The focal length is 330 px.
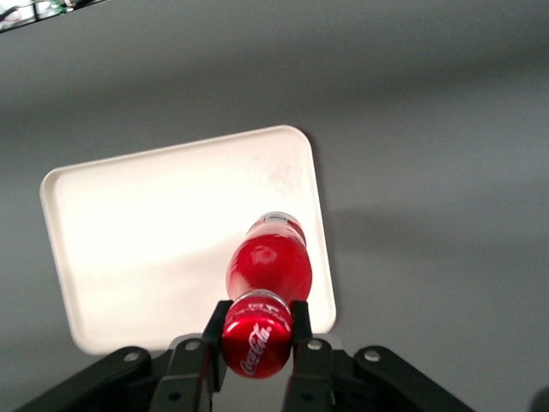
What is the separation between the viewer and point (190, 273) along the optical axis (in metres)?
0.440

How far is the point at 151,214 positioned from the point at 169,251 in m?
0.056

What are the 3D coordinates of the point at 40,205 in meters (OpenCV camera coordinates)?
(-0.333, -0.001, 0.459)

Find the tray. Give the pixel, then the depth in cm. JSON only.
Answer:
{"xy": [138, 240], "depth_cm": 44.4}

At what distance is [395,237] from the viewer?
402mm

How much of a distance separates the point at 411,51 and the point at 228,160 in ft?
0.825

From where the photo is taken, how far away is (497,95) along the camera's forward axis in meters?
0.372

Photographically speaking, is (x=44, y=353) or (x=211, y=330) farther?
(x=44, y=353)

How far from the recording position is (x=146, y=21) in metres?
0.414

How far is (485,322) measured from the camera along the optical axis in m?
0.399

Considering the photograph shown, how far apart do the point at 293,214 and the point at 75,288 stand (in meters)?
0.329

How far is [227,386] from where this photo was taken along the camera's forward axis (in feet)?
1.481

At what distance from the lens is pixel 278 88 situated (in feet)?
1.319

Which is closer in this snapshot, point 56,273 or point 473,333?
point 473,333

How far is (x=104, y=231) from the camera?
0.449m

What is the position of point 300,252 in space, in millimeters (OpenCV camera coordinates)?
(12, 25, 183)

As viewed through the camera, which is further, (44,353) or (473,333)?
(44,353)

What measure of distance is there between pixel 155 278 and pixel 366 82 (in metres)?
0.369
